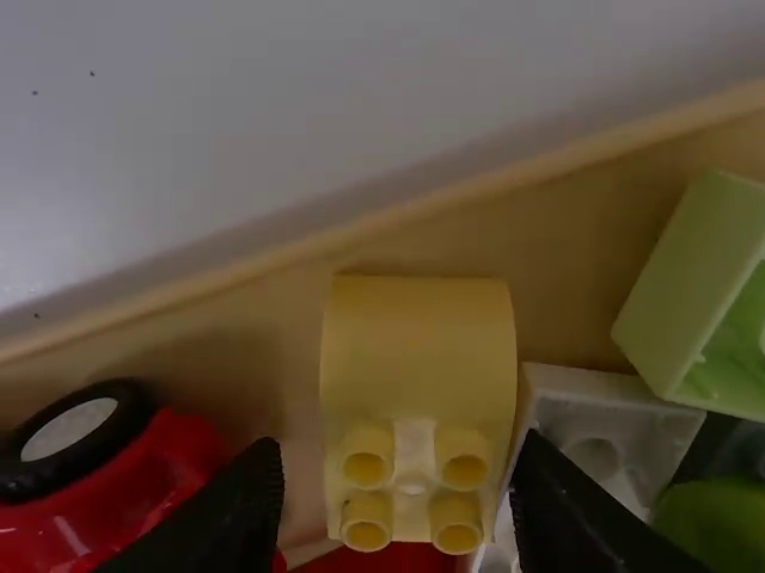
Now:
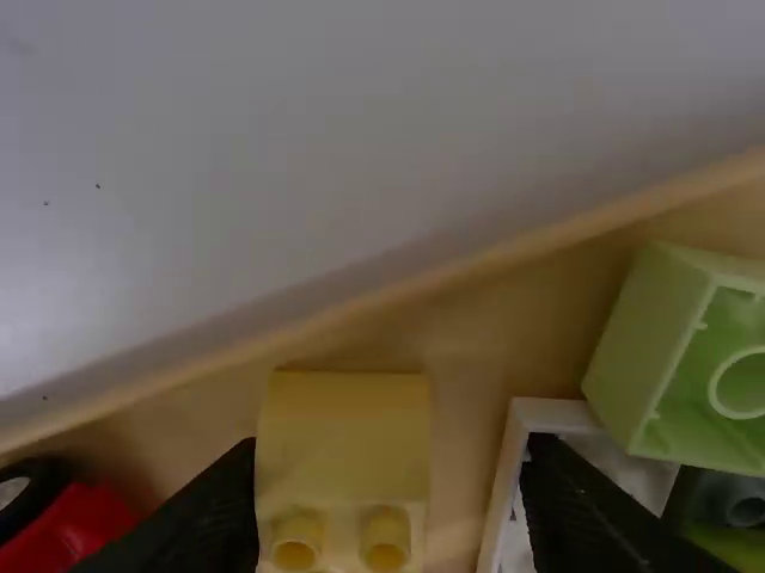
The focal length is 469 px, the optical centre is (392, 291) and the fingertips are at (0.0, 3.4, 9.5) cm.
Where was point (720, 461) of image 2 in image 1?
[761, 413]
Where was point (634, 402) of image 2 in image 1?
[677, 344]
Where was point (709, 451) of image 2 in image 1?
[750, 403]
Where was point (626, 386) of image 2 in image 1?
[668, 328]
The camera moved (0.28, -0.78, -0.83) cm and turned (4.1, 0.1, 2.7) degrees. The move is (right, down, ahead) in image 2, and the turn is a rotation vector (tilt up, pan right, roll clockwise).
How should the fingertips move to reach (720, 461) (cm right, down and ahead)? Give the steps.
Same point in image 1: (761, 413)
Lens distortion: small
With the camera's turn undone = (761, 413) rotated by (-4.1, -0.1, -2.7) degrees = (773, 431)
Shift in x = 773 − 720 = 53 px
Pixels from centre = 773 − 392 = 381 px
Depth = (focal length × move right − pixels from centre × move ahead) ÷ shift = (469 × 0.28 − 381 × (-0.83)) ÷ 53 = (131.32 − (-316.23)) ÷ 53 = 447.55 ÷ 53 = 8.4 cm
Right of the camera = (x − centre x) × depth ÷ focal length = (720 − 392) × 8.4 ÷ 469 = 5.9 cm
Down from the camera = (y − centre y) × depth ÷ focal length = (461 − 291) × 8.4 ÷ 469 = 3.0 cm
Offset = (right, down, depth) − fingertips = (5.9, 3.0, 8.4) − (0.0, 3.4, 9.5) = (5.9, -0.4, -1.1) cm
Between the fingers? no
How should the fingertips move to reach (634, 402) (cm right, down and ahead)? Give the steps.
Same point in image 1: (677, 344)
Lens distortion: small
With the camera's turn undone = (677, 344) rotated by (-4.1, -0.1, -2.7) degrees = (682, 365)
Shift in x = 682 − 634 = 48 px
Pixels from centre = 682 − 392 = 290 px
Depth = (focal length × move right − pixels from centre × move ahead) ÷ shift = (469 × 0.28 − 290 × (-0.83)) ÷ 48 = (131.32 − (-240.7)) ÷ 48 = 372.02 ÷ 48 = 7.8 cm
Right of the camera = (x − centre x) × depth ÷ focal length = (634 − 392) × 7.8 ÷ 469 = 4.0 cm
Down from the camera = (y − centre y) × depth ÷ focal length = (402 − 291) × 7.8 ÷ 469 = 1.8 cm
Offset = (right, down, depth) − fingertips = (4.0, 1.8, 7.8) − (0.0, 3.4, 9.5) = (4.0, -1.6, -1.7) cm
Between the fingers? no
